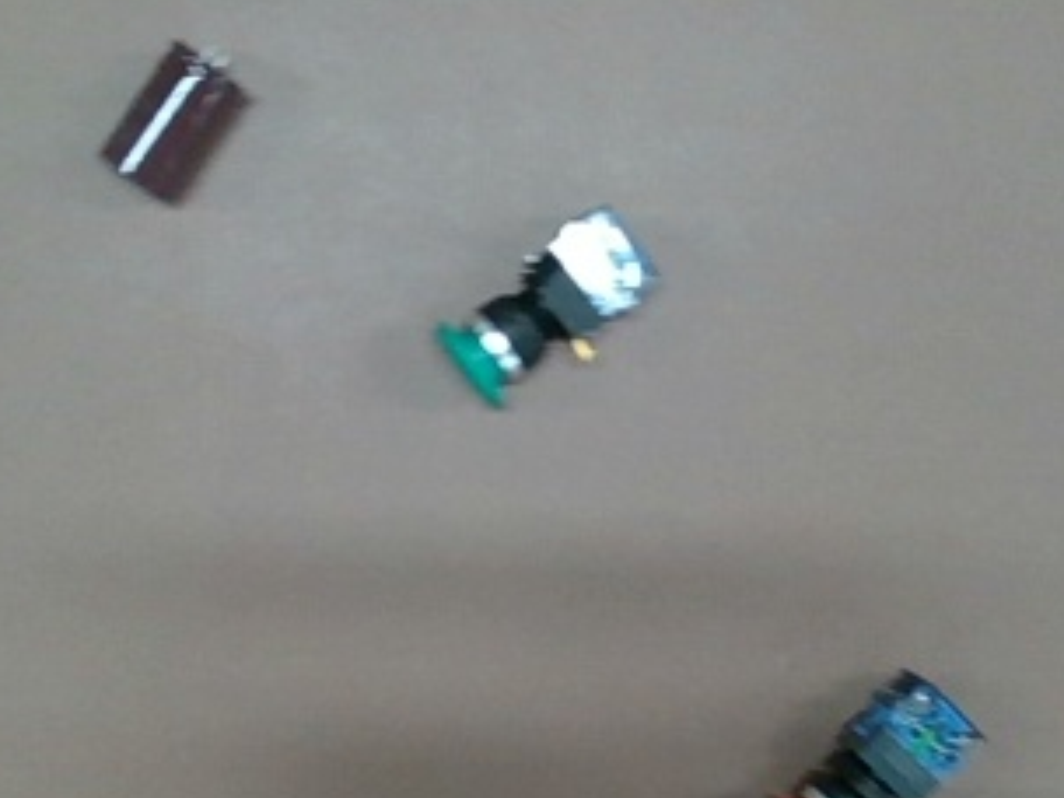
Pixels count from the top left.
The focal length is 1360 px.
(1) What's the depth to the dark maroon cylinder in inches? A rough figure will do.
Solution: 19
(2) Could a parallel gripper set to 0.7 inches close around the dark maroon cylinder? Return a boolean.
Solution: False
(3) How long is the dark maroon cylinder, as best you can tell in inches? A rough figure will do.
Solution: 2
